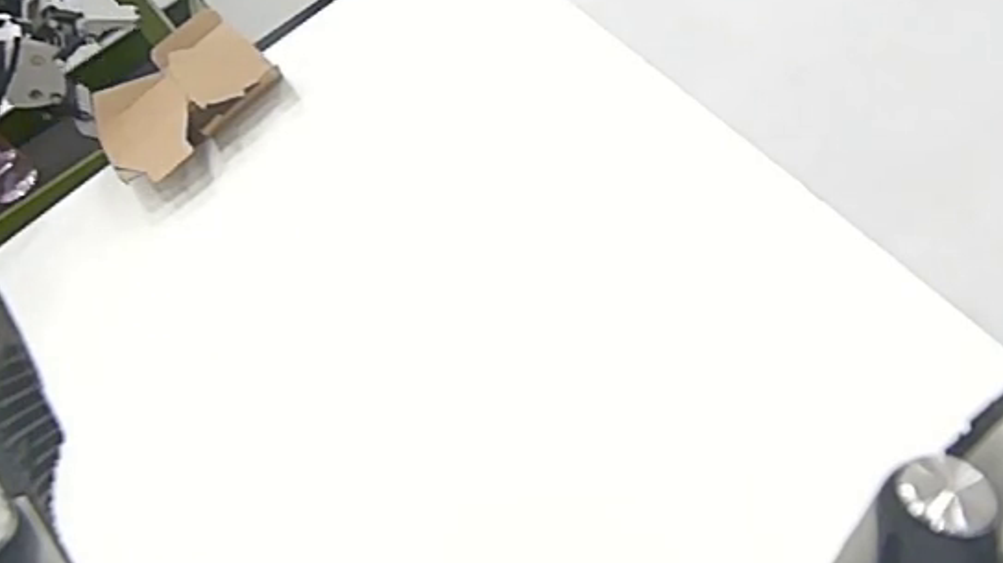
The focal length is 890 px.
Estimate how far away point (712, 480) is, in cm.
34.3
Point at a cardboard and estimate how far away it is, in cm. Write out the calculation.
Pixel: (209, 74)
Edges: (108, 156), (247, 40)
Apparent span = sqrt((247 - 108)^2 + (156 - 40)^2) = 181 px
Actual span ≈ 14.0 cm
Distance = focal length * actual span / apparent span = 890 * 14.0 / 181 = 68.8 cm
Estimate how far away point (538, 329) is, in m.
0.43
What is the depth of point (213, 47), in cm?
71.0
